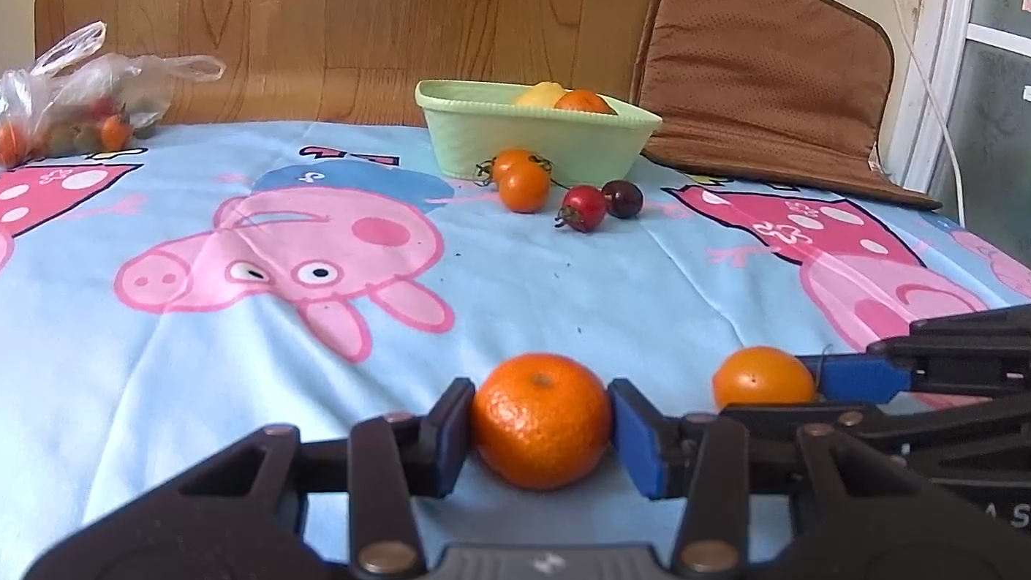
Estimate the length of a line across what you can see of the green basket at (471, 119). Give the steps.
Actual span ≈ 14.9 cm
Opposite edges: (428, 127), (646, 141)
Apparent span = √((646 - 428)² + (141 - 127)²) = 218 px
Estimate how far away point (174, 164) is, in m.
0.327
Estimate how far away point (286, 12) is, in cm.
47.1
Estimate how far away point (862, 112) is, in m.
0.633
